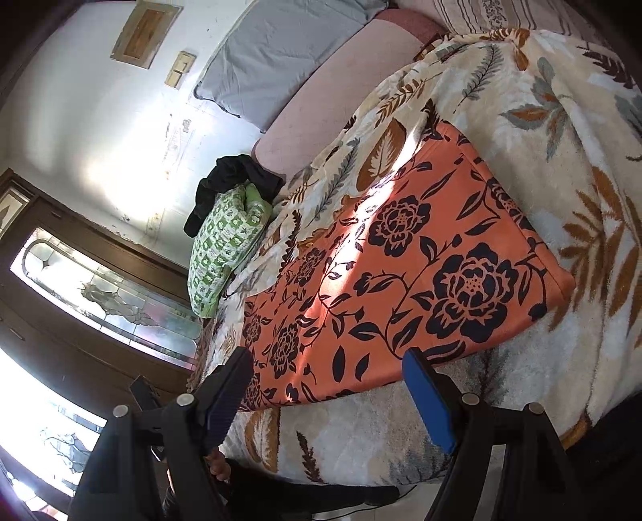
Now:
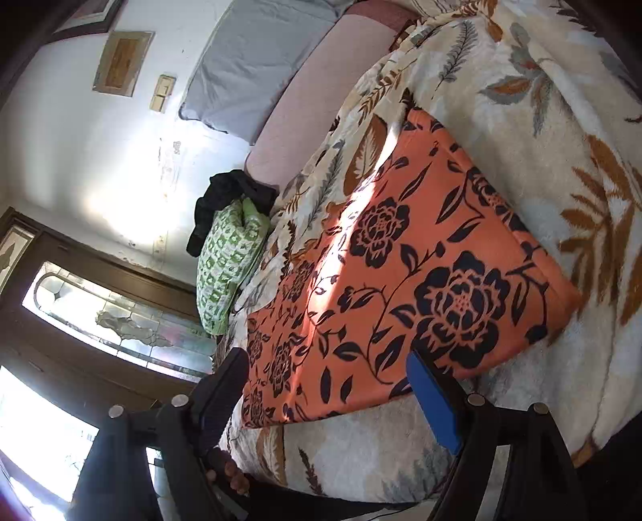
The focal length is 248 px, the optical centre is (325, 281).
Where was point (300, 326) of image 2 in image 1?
[310, 308]
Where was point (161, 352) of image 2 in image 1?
[145, 330]
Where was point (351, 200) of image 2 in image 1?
[368, 195]
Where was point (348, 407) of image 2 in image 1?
[362, 385]
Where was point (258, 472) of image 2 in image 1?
[243, 458]
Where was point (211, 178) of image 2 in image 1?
[218, 160]
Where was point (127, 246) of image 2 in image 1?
[121, 220]
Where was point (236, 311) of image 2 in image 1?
[227, 296]
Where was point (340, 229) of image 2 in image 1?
[356, 220]
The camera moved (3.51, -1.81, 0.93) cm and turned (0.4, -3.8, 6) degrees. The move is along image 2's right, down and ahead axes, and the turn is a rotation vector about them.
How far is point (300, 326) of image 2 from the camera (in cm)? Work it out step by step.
In image 1: (310, 308)
Lens distortion: small
With the camera's turn undone = (310, 308) rotated by (-0.4, 3.8, -6) degrees = (329, 310)
Disparity in x = 329 − 300 = 29 px
Pixels from centre = 329 − 325 = 4 px
Depth = (focal length × move right − pixels from centre × move ahead) ÷ disparity = (248 × 3.51 − 4 × 0.93) ÷ 29 = (870.48 − 3.72) ÷ 29 = 866.76 ÷ 29 = 29.9 cm
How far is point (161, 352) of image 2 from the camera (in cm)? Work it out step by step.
In image 1: (145, 330)
Lens distortion: too large to triangulate
Estimated depth ≈ 108.9 cm
